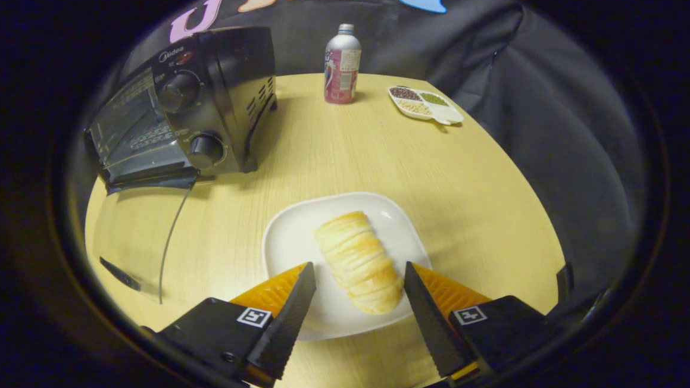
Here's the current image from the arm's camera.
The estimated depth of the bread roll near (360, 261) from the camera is 15 cm.
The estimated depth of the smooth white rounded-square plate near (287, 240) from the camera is 18 cm.
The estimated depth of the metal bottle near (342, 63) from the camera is 27 cm.
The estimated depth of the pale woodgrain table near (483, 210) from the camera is 20 cm.
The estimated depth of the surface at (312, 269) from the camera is 15 cm.
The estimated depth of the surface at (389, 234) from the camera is 18 cm.
